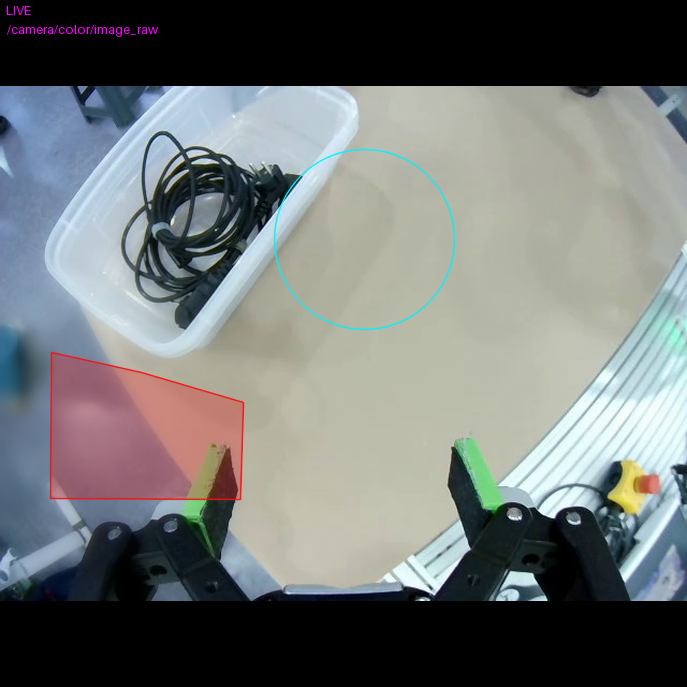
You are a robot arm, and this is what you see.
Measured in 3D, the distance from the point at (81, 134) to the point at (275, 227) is 1.84 m.
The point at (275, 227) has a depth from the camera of 0.34 m.
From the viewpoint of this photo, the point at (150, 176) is 0.40 m away.
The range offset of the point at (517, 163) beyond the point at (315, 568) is 0.09 m.
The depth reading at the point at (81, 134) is 1.37 m.
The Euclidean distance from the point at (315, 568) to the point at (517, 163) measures 0.61 m.
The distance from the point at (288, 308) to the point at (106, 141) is 1.66 m.
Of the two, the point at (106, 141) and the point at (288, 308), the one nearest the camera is the point at (288, 308).
